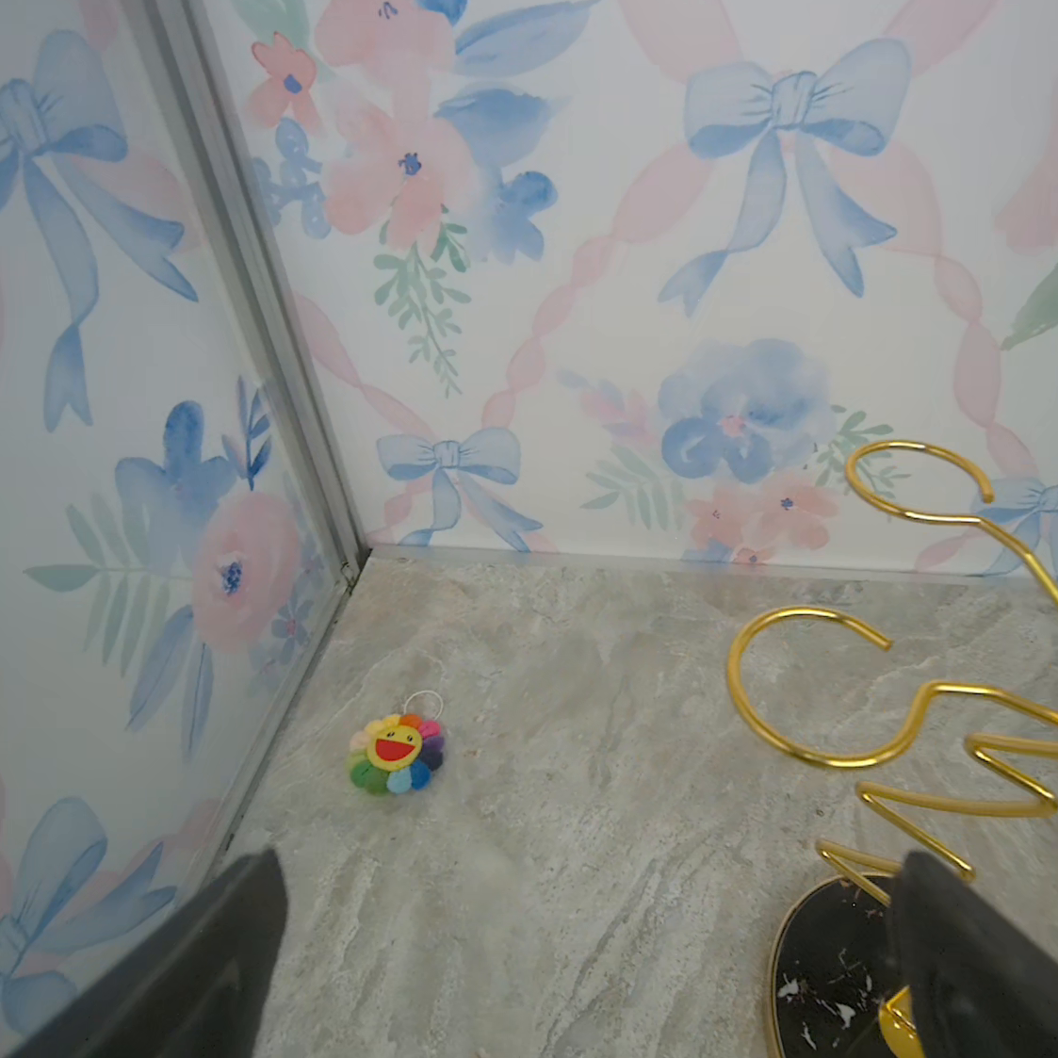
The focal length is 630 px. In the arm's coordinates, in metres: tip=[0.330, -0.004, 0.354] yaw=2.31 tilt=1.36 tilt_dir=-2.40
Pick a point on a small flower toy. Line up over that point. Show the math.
Small flower toy: pixel (395, 751)
Spot straight below the gripper: below the picture
Offset right in the picture ≈ -0.142 m
Offset up in the picture ≈ 0.232 m
Picture right, in the arm's axes = (cos(yaw), sin(yaw)) = (cos(2.31), sin(2.31)) = (-0.674, 0.739)
Picture up, in the arm's axes = (-sin(yaw), cos(yaw)) = (-0.739, -0.674)
Move = offset right × picture right + offset up × picture up = -0.142 × (-0.674, 0.739) + 0.232 × (-0.739, -0.674) = (-0.076, -0.261) m
Target = tip + move = (0.330, -0.004) + (-0.076, -0.261) = (0.254, -0.265) m
Length of the move = √((-0.076)² + (-0.261)²) = 0.272 m
Already lined up (within 0.02 m)? 0.272 ≥ 0.02, so no
